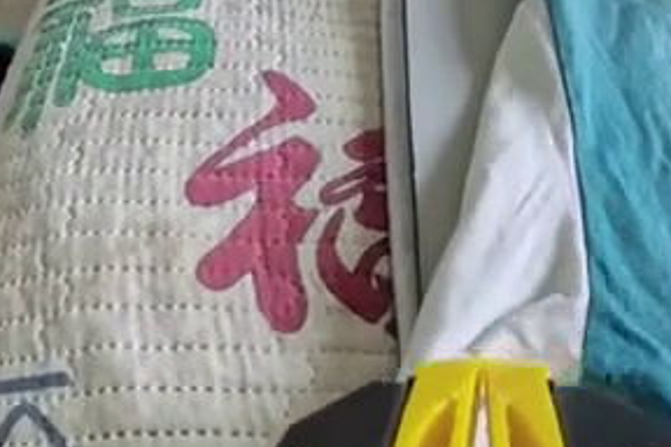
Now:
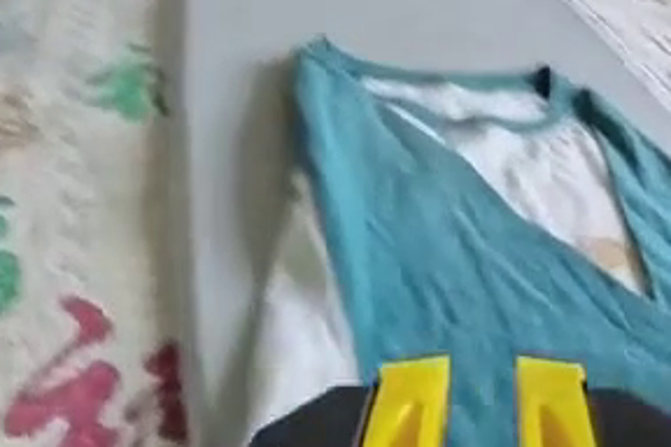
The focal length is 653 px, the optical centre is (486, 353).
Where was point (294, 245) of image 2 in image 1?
[519, 48]
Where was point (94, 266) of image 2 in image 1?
[295, 45]
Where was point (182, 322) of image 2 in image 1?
[390, 110]
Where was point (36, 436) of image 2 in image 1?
[222, 206]
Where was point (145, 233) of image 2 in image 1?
[353, 19]
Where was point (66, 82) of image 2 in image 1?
out of view
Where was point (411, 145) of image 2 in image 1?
out of view
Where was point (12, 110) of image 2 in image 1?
out of view
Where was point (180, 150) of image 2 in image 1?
out of view
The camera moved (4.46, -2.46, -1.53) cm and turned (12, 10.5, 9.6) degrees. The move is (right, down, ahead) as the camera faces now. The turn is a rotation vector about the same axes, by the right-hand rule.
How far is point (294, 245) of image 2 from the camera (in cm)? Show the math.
Same point in image 1: (519, 48)
Lens distortion: too large to triangulate
Depth: about 36.1 cm
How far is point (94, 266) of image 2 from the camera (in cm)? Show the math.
Same point in image 1: (295, 45)
Lens distortion: too large to triangulate
Depth: about 33.8 cm
